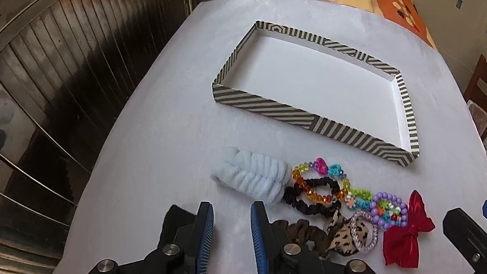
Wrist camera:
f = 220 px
**Which horizontal direction in the camera image points from the red bow near (399,241) toward the pale blue scrunchie near (258,176): left or right?**
left

**Pushing the red bow near (399,241) in a straight line until it touches the pale blue scrunchie near (258,176): which way does the red bow near (399,241) travel in the camera's view, right or left?**
left

